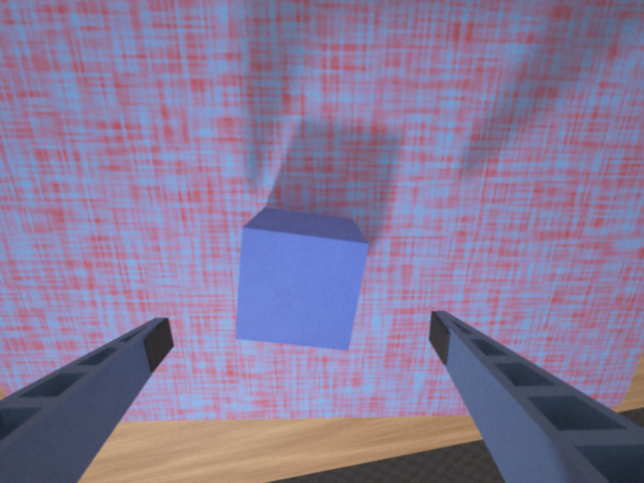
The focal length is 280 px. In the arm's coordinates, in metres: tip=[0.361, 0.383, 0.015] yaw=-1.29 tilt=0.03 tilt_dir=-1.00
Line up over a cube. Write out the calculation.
Cube: at (300, 279)
Spot straight below the gripper: (301, 310)
Gap right in the picture ≈ 0.000 m
Gap up in the picture ≈ 0.015 m
Picture right, in the arm's axes = (cos(yaw), sin(yaw)) = (cos(-1.29), sin(-1.29)) = (0.277, -0.961)
Picture up, in the arm's axes = (-sin(yaw), cos(yaw)) = (0.961, 0.277)
Move = gap right * picture right + gap up * picture up = 0.000 * (0.277, -0.961) + 0.015 * (0.961, 0.277) = (0.014, 0.004) m
Goal = tip + move = (0.361, 0.383) + (0.014, 0.004) = (0.375, 0.387) m
Distance to move = sqrt(0.014^2 + 0.004^2) = 0.015 m
Lined up before the move (within 0.02 m)? 0.015 < 0.02, so yes
